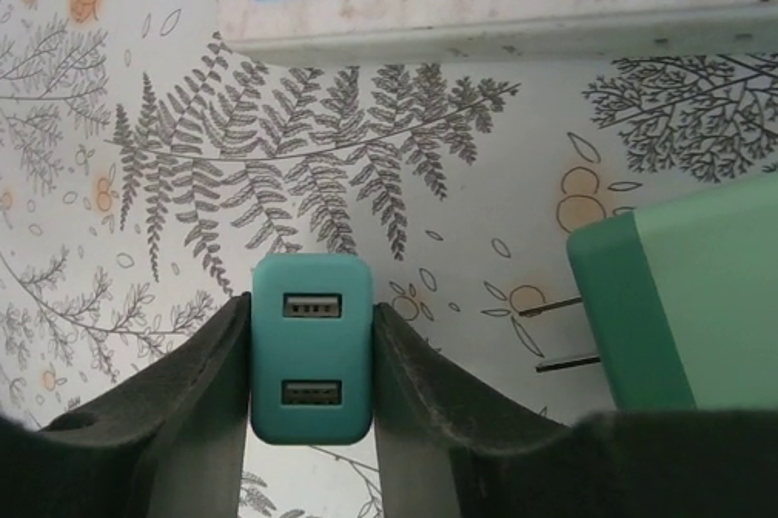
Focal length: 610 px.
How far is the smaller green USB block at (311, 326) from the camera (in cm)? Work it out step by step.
Actual size ≈ 3.9 cm
Endpoints: (311, 255), (311, 443)
Size in the image = 443 - 255 = 188 px
Distance from the camera = focal length × actual size / size in the image = 610 × 3.9 / 188 = 12.7 cm
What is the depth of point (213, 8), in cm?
20.6
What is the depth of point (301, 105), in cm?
18.7
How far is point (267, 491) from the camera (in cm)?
20.3
